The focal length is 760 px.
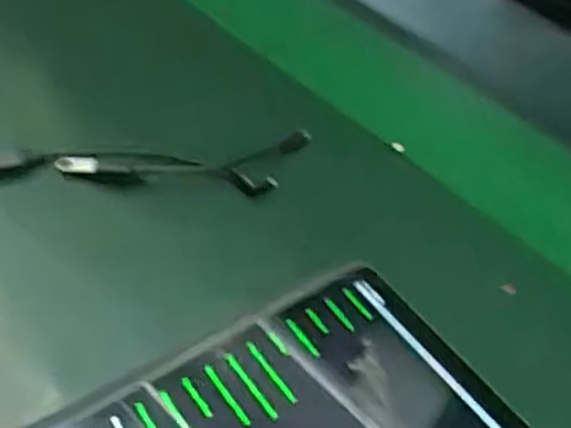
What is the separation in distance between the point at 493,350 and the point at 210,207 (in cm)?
20.9

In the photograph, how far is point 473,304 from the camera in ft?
1.662

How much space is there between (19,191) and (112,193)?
0.063 meters

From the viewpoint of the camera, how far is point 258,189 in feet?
1.720

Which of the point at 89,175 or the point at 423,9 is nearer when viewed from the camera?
the point at 89,175

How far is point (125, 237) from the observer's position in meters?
0.529

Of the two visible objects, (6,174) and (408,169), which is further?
(408,169)

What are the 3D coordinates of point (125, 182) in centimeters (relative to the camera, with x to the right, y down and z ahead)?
(-11.0, -2.2, 51.6)

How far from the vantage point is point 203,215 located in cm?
52.8

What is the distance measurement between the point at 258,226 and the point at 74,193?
13.0 cm

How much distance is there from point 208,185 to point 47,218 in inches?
4.50

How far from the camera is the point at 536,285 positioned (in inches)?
19.60

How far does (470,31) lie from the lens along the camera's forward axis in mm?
907

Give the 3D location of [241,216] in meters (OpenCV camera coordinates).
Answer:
(-0.031, 0.002, 0.530)

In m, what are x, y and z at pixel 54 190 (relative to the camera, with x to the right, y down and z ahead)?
(-0.158, -0.016, 0.512)

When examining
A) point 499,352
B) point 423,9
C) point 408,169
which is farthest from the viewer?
point 423,9

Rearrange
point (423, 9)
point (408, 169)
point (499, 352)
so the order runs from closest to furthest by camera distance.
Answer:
point (499, 352) < point (408, 169) < point (423, 9)

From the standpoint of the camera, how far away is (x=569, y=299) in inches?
19.22

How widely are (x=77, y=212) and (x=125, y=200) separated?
0.035 metres

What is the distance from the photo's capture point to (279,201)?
21.06 inches

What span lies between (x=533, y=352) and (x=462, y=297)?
0.180ft

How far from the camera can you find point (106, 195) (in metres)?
0.519

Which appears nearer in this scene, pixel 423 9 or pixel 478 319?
pixel 478 319
